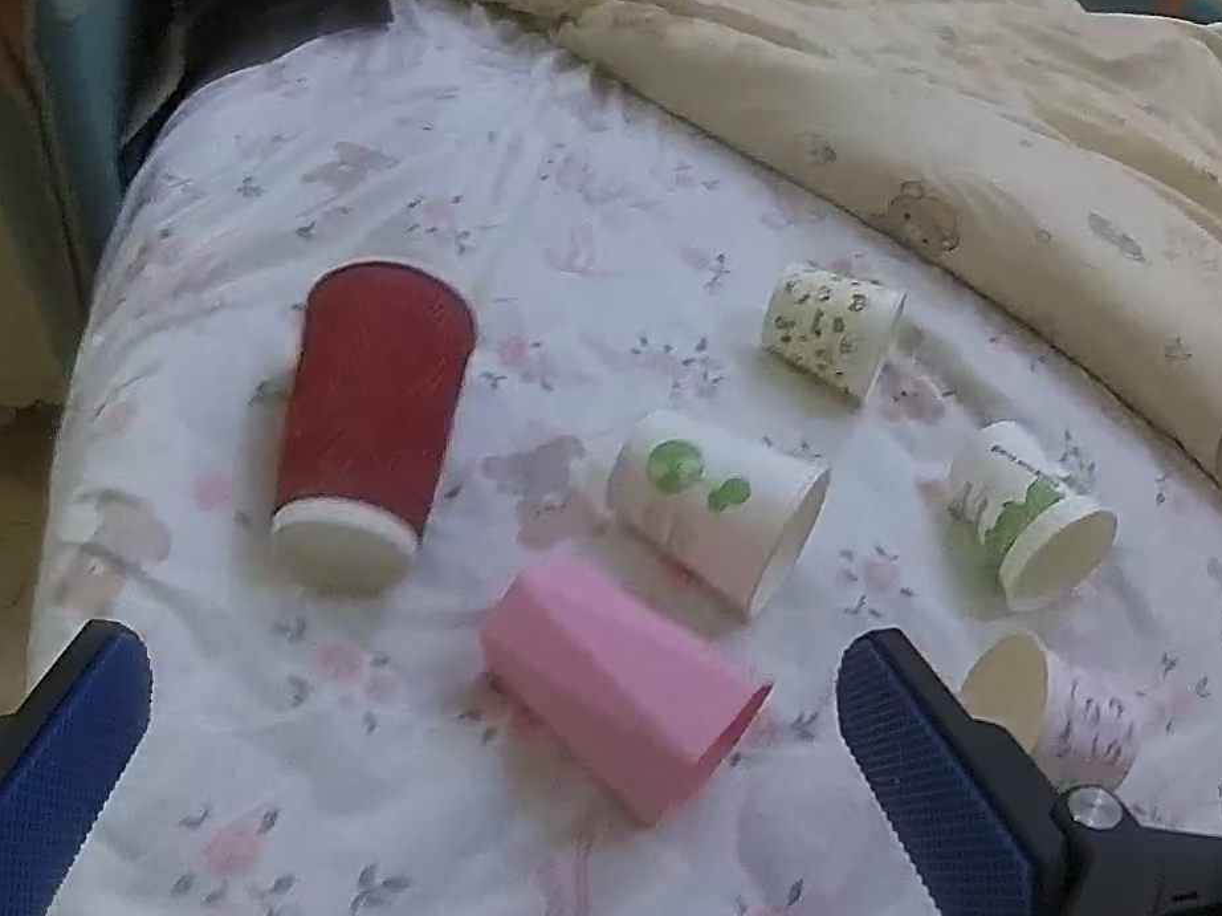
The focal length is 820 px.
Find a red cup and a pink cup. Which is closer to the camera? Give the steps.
Red cup: pixel (375, 418), depth: about 32.8 cm
Pink cup: pixel (620, 703), depth: about 25.4 cm
Compare the depths: 25.4 < 32.8
Closer to the camera: pink cup
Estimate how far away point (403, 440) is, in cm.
33.0
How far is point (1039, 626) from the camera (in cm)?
33.9
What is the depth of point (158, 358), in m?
0.388
